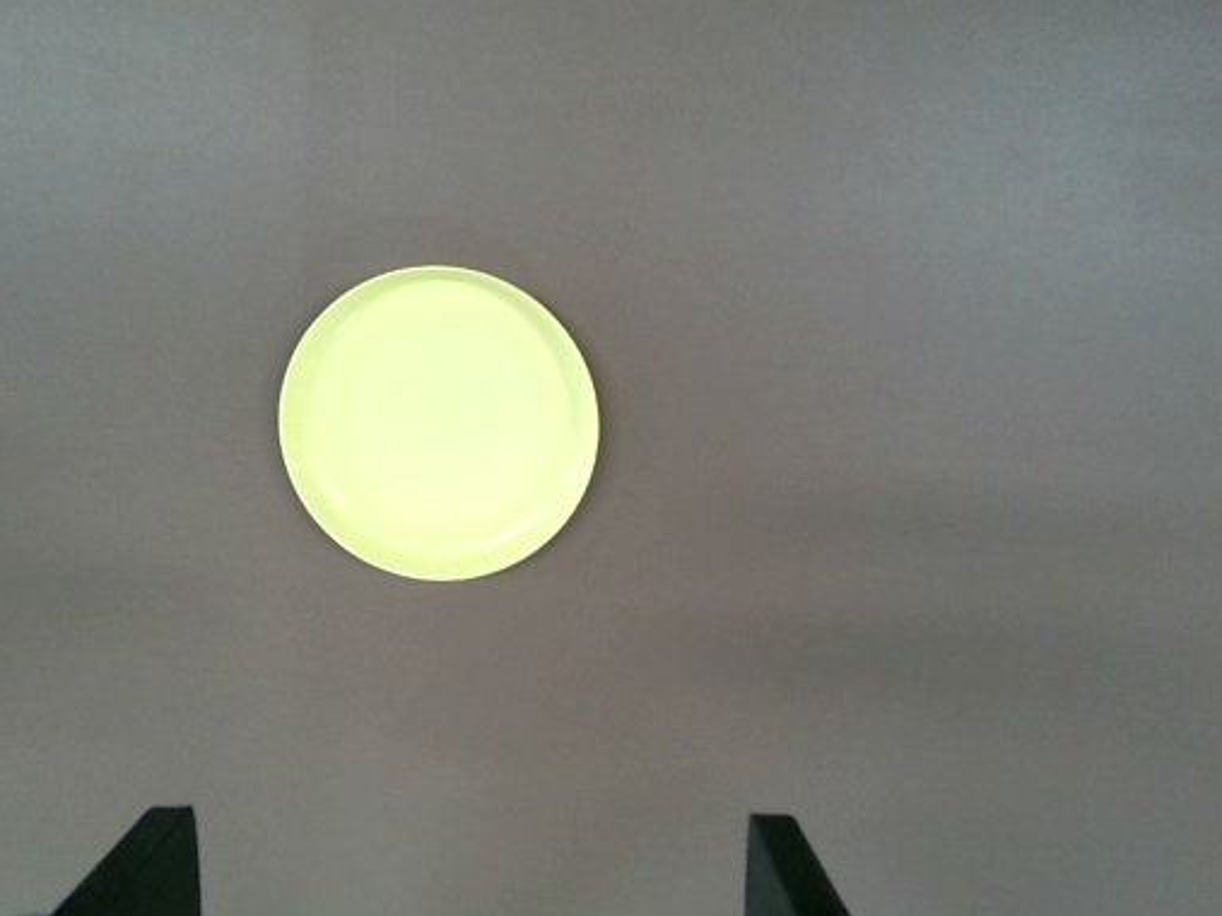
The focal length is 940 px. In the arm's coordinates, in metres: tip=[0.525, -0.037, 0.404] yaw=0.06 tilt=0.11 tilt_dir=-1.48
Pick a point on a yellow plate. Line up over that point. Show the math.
Yellow plate: pixel (437, 396)
Spot straight below the gripper: (515, 444)
Gap right in the image ≈ -0.045 m
Gap up in the image ≈ 0.030 m
Image right, in the arm's axes = (cos(yaw), sin(yaw)) = (cos(0.06), sin(0.06)) = (0.998, 0.060)
Image up, in the arm's axes = (-sin(yaw), cos(yaw)) = (-0.060, 0.998)
Move = gap right * image right + gap up * image up = -0.045 * (0.998, 0.060) + 0.030 * (-0.060, 0.998) = (-0.047, 0.027) m
Target = tip + move = (0.525, -0.037) + (-0.047, 0.027) = (0.478, -0.010) m
Length of the move = sqrt((-0.047)^2 + 0.027^2) = 0.054 m
Already lined up (within 0.02 m)? 0.054 >= 0.02, so no
